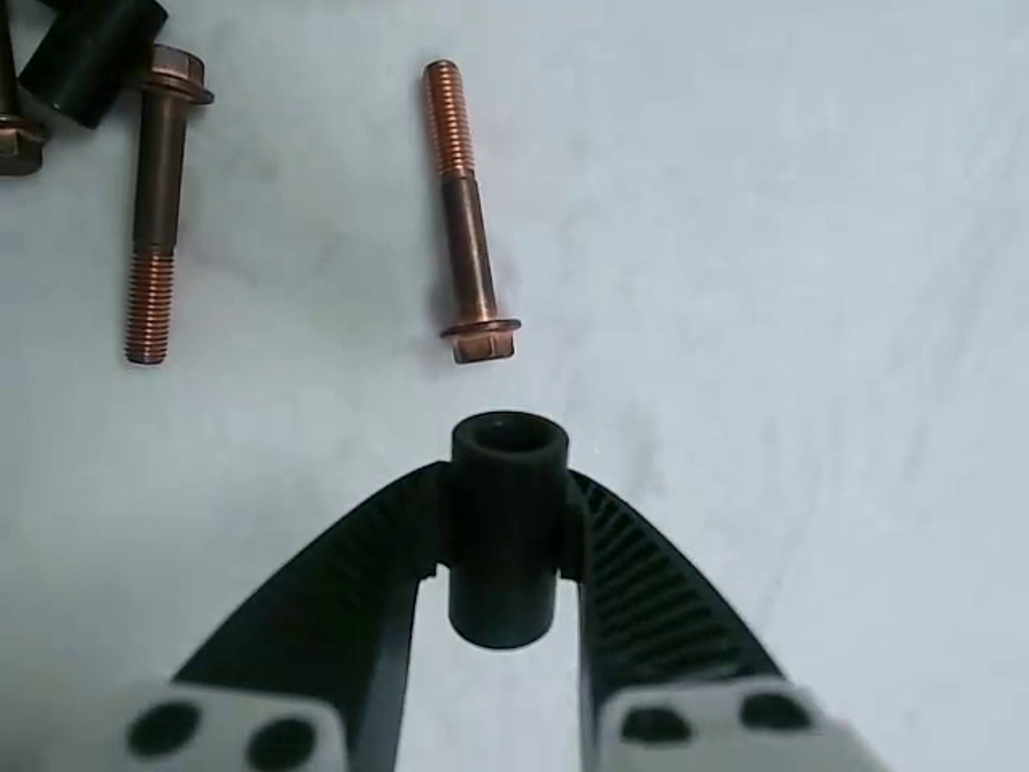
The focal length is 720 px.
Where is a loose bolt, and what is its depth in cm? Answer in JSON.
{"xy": [467, 209], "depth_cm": 18.0}
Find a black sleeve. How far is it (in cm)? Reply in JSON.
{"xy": [507, 563], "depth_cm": 12.8}
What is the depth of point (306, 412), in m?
0.190
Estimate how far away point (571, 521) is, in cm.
12.9
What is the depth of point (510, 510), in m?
0.124
